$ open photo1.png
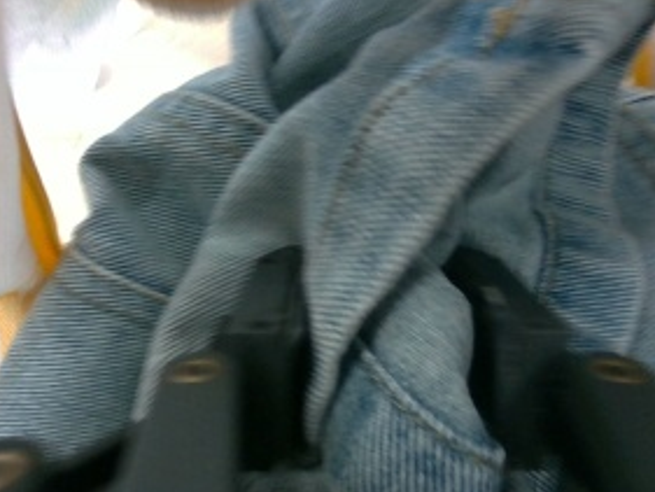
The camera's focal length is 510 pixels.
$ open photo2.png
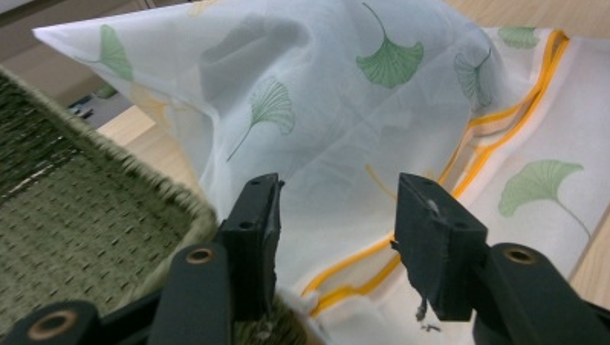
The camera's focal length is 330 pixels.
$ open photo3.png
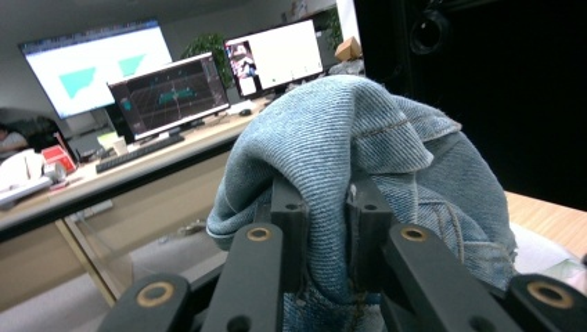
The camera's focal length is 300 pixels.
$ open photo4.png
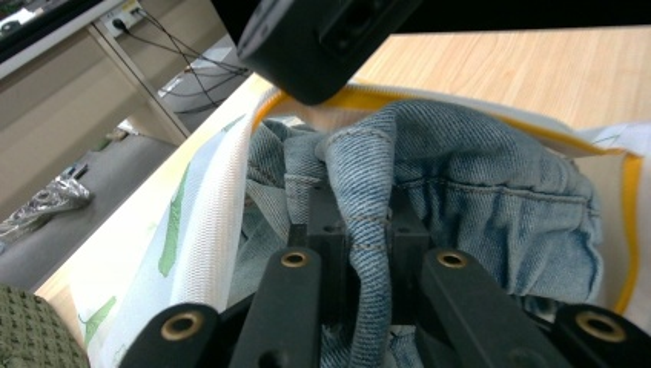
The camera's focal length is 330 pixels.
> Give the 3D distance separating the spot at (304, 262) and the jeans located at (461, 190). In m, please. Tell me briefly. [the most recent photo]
approx 0.058 m
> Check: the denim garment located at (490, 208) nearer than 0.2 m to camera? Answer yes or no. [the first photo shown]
Yes.
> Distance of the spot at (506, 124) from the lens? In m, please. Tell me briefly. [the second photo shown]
Maybe 0.269 m.
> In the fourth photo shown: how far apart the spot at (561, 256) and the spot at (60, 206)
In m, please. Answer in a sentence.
My estimate is 2.043 m.
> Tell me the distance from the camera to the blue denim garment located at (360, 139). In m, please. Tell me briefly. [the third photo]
Roughly 0.098 m from the viewpoint.
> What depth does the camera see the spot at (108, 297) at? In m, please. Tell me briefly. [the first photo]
Maybe 0.095 m.
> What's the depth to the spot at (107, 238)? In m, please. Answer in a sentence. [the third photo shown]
I'd say 1.350 m.
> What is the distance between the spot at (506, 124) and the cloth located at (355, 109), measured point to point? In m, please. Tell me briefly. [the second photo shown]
Around 0.136 m.
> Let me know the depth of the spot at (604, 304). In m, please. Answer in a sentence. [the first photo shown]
It's about 0.094 m away.
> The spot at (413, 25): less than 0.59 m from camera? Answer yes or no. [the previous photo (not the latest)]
No.
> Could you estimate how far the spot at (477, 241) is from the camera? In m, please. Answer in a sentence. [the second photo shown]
That's 0.068 m.
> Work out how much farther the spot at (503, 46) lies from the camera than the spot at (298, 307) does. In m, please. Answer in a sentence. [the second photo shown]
The spot at (503, 46) sits 0.140 m further back.
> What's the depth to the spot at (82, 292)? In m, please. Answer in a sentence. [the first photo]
The depth is 0.096 m.
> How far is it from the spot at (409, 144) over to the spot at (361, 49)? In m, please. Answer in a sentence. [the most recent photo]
It's about 0.032 m.
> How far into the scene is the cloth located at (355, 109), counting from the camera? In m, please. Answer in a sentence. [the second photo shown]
The depth is 0.233 m.
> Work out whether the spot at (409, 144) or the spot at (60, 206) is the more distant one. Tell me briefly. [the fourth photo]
The spot at (60, 206), I'd say.
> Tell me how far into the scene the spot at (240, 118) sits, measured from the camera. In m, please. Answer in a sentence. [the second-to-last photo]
I'd estimate 1.668 m.
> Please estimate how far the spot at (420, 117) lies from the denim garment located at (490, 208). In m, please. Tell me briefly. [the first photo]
~0.023 m
